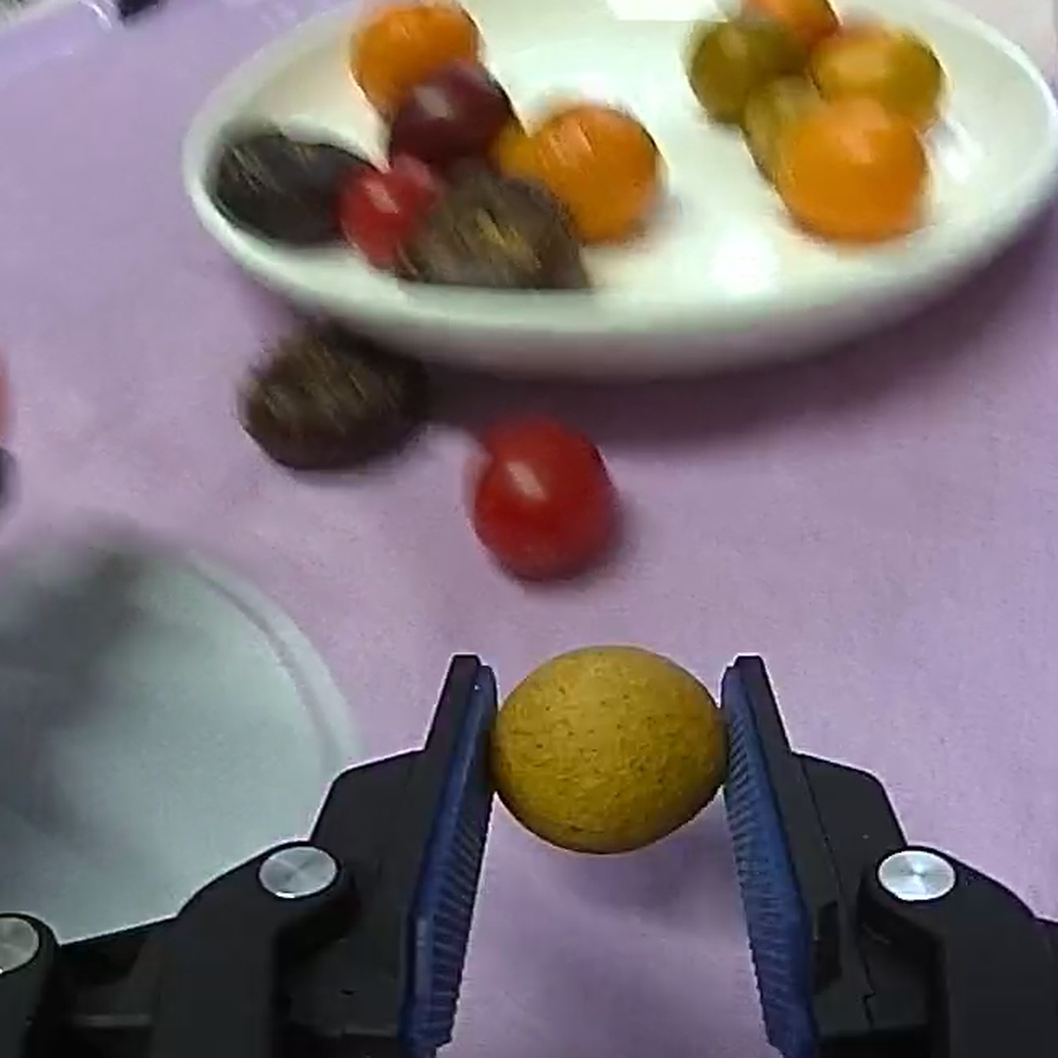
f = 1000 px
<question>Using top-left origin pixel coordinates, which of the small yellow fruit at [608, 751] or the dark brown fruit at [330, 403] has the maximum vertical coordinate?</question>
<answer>the small yellow fruit</answer>
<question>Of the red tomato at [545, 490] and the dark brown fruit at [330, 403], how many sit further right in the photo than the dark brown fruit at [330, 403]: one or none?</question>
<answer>one</answer>
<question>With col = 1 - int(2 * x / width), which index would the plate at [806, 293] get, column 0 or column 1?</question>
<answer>column 0</answer>
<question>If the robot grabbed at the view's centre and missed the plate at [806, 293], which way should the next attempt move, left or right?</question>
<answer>right</answer>
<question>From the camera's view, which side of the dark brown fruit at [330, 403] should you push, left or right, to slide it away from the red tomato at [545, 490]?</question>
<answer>right</answer>
